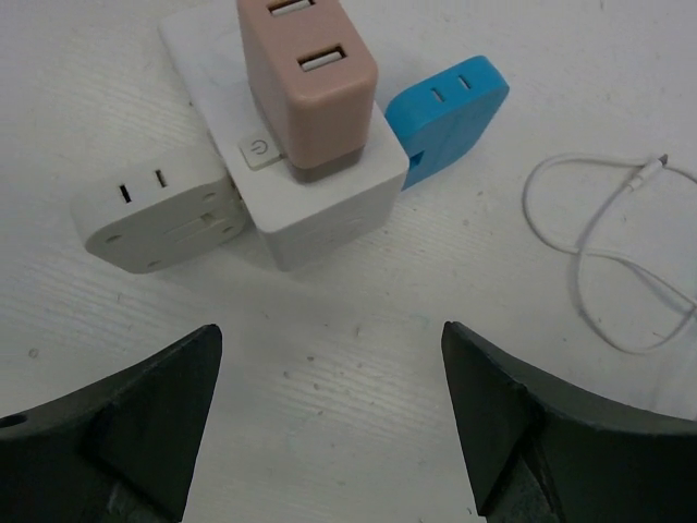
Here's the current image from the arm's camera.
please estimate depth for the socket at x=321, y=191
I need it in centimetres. roughly 14.3 centimetres
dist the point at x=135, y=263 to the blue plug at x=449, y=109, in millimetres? roughly 140 millimetres
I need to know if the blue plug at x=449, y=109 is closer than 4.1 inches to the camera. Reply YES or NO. NO
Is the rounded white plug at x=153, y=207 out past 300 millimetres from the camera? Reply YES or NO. NO
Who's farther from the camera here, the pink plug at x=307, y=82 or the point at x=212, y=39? the point at x=212, y=39
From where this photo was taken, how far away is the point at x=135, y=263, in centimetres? roughly 17.5 centimetres
